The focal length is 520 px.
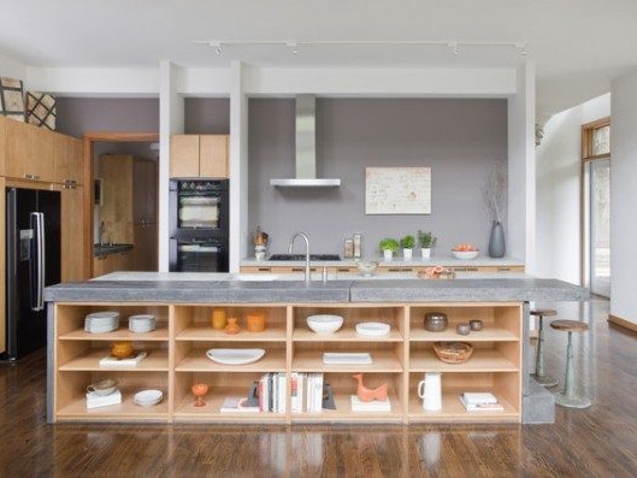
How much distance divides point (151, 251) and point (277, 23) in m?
5.01

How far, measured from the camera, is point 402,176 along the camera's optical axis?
6128 millimetres

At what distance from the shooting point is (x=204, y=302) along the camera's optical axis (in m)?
3.18

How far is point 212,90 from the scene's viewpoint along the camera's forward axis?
230 inches

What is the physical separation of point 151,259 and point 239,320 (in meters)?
5.38

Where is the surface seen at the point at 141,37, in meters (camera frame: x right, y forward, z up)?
(-1.65, 4.86, 1.87)

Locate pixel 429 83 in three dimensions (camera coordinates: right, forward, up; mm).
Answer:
(1243, 5817, 1743)

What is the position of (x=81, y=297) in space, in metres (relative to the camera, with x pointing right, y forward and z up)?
(-1.44, 3.18, -0.36)

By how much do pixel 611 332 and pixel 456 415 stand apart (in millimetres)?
3461

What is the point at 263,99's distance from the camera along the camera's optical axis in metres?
6.11

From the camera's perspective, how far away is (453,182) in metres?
6.14

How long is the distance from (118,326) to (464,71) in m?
4.50

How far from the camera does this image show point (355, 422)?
323cm

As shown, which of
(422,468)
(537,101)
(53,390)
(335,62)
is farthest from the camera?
(537,101)

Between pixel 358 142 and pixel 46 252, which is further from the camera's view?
pixel 358 142

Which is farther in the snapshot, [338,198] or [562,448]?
[338,198]

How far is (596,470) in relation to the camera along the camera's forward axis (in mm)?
2675

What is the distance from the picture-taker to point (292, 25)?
4.54 meters

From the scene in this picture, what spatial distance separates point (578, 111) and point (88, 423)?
8425mm

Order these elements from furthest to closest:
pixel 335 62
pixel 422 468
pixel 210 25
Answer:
pixel 335 62 → pixel 210 25 → pixel 422 468

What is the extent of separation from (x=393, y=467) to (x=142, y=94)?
4.95 meters

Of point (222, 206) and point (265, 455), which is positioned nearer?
point (265, 455)

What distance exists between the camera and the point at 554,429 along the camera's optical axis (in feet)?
10.4
